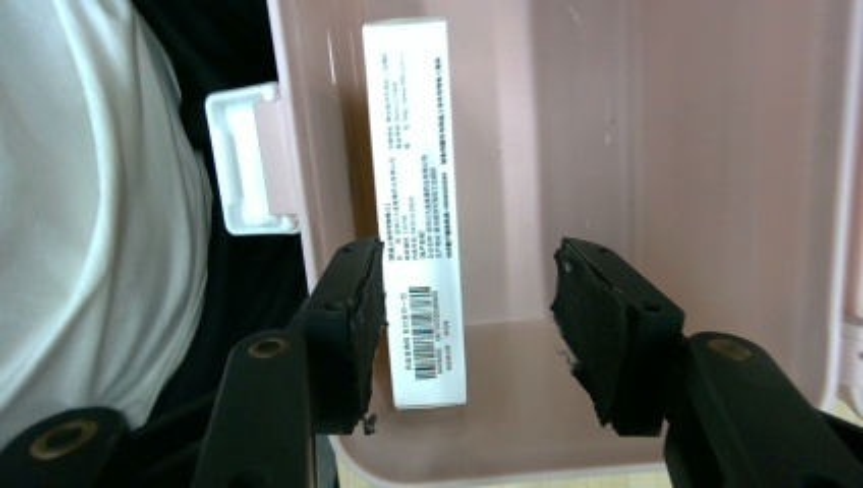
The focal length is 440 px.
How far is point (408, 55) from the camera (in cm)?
14.9
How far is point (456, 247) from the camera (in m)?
0.16
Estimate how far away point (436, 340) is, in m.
0.17
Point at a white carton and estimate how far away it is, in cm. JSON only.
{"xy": [416, 204], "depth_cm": 15.8}
